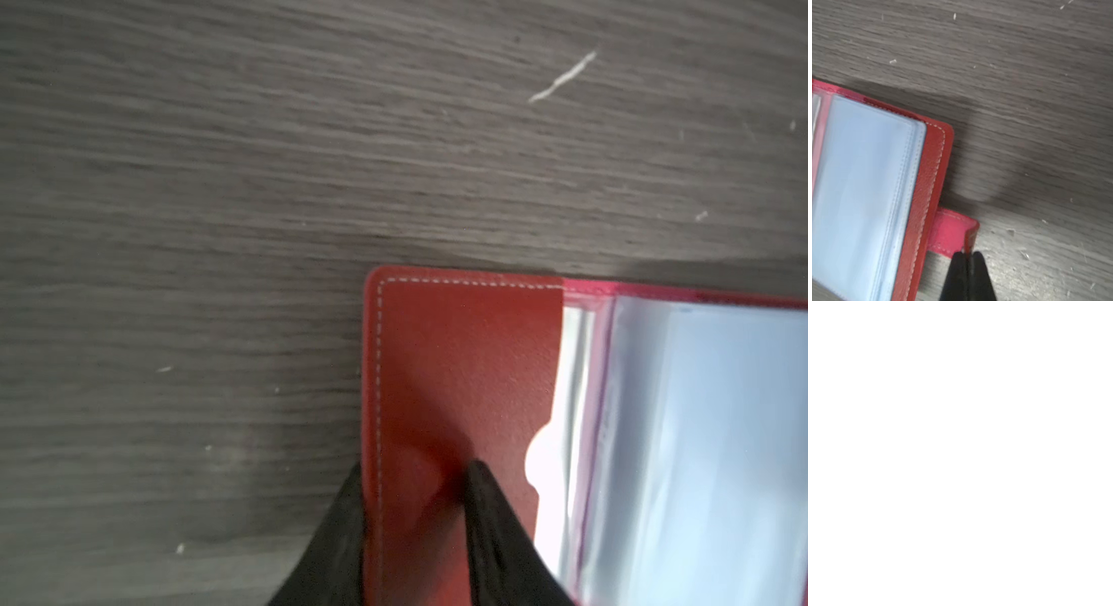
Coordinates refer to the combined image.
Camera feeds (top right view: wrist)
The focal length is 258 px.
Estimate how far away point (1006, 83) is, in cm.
13.3
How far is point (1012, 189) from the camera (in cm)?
13.4
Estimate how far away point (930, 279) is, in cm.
14.4
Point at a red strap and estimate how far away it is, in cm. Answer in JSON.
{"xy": [952, 230], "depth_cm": 12.9}
